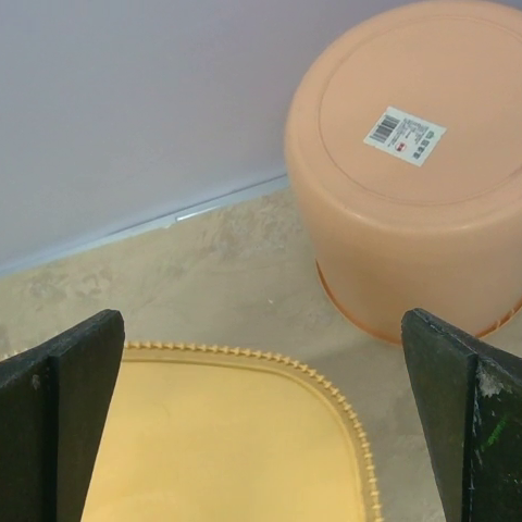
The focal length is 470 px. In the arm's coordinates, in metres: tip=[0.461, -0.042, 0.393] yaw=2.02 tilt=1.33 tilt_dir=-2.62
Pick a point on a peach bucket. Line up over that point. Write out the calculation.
Peach bucket: at (438, 163)
Where the gripper would land: (369, 427)
Offset right in the image ≈ 0.077 m
Offset up in the image ≈ 0.130 m
Image right, in the arm's axes = (cos(yaw), sin(yaw)) = (cos(2.02), sin(2.02)) = (-0.434, 0.901)
Image up, in the arm's axes = (-sin(yaw), cos(yaw)) = (-0.901, -0.434)
Move = offset right × image right + offset up × image up = 0.077 × (-0.434, 0.901) + 0.130 × (-0.901, -0.434) = (-0.151, 0.013) m
Goal = tip + move = (0.461, -0.042) + (-0.151, 0.013) = (0.310, -0.029) m
Distance to move = √((-0.151)² + 0.013²) = 0.152 m
Lined up to begin with (within 0.02 m)? 0.152 ≥ 0.02, so no
